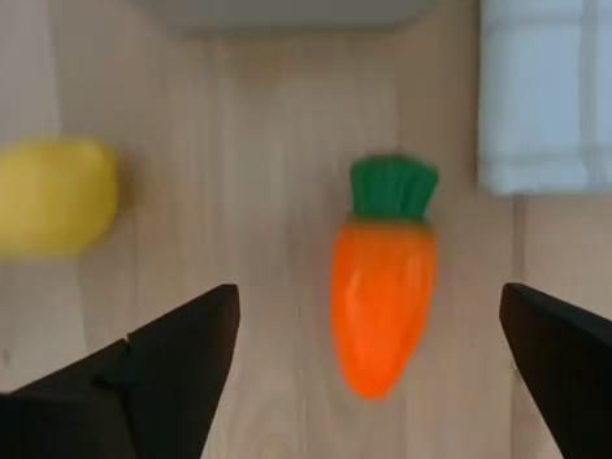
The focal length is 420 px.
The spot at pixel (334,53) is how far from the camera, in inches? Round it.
I'd estimate 7 in.

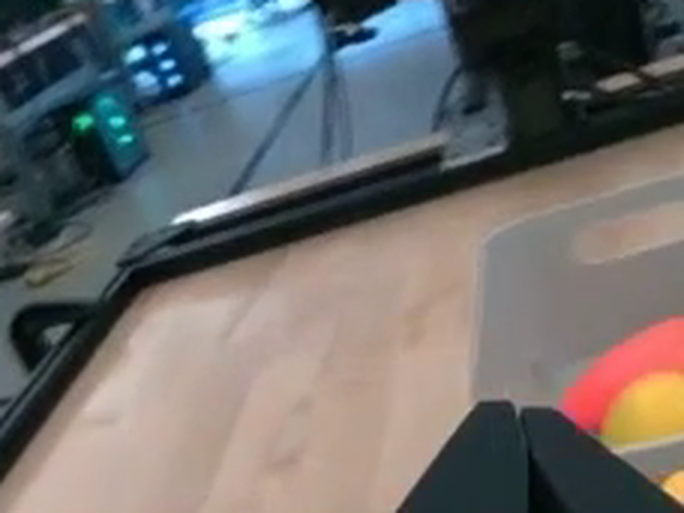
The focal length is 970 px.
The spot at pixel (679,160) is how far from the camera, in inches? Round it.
I'd estimate 26 in.

